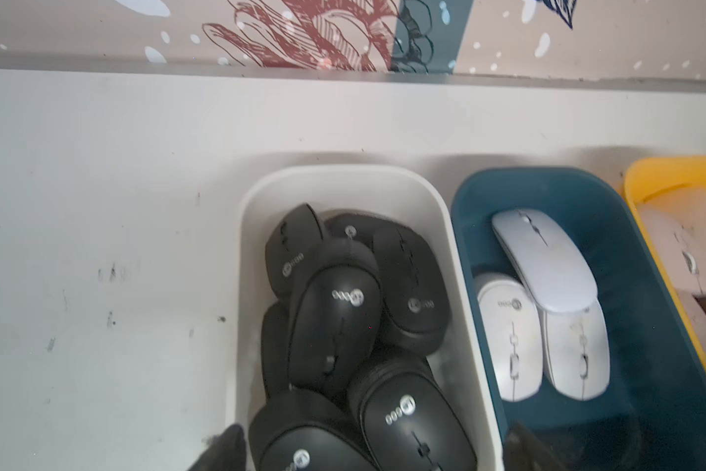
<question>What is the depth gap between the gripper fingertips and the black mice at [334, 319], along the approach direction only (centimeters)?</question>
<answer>The along-axis distance from the fingertips to the black mice at [334, 319] works out to 10.7 cm.</answer>
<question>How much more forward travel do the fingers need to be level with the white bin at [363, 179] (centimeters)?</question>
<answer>The approach-axis offset between the TCP and the white bin at [363, 179] is 21.6 cm.</answer>
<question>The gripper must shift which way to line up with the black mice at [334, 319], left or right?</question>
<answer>With respect to the fingers, the black mice at [334, 319] is located on the left.</answer>
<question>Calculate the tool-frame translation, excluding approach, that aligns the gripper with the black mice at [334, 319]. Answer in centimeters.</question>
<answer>To center the black mice at [334, 319] on the tool axis, the gripper moves 2.4 cm to the left and 4.4 cm down.</answer>
